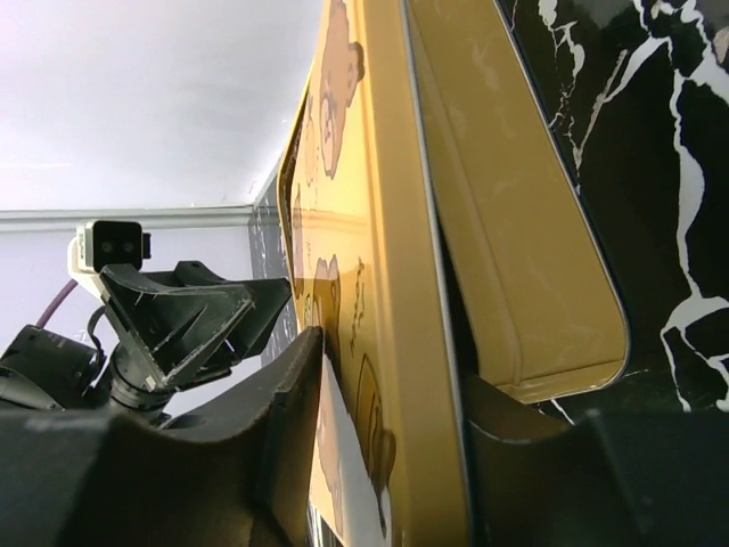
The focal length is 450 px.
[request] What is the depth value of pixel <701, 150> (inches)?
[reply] The estimated depth of pixel <701, 150> from the camera is 4.6 inches.
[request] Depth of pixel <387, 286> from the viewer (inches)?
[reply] The distance between the lens and pixel <387, 286> is 3.3 inches.
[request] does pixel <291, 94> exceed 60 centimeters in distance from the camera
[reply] no
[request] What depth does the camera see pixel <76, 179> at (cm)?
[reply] The camera sees pixel <76, 179> at a depth of 58.8 centimeters.
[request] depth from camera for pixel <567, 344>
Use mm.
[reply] Pixel <567, 344> lies at roughly 122 millimeters from the camera.
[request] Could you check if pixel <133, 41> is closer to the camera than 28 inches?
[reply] yes
